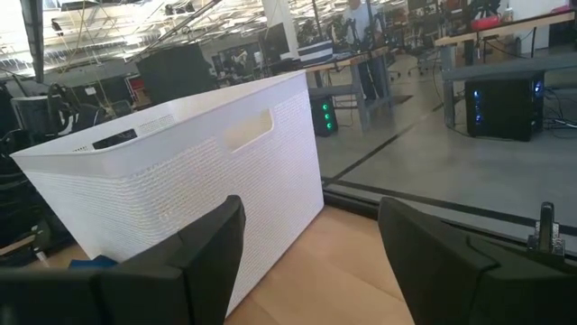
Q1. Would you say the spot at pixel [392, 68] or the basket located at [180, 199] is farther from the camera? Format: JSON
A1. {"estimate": "spot at pixel [392, 68]"}

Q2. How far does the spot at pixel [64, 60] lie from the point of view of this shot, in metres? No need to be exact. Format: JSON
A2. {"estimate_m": 4.19}

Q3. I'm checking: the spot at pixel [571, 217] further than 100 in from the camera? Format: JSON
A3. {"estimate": false}

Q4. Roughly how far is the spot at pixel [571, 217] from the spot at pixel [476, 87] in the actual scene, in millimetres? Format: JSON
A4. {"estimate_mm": 1323}

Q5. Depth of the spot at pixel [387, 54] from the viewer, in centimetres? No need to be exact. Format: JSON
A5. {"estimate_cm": 350}

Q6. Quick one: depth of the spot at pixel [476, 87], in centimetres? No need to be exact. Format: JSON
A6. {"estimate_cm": 239}

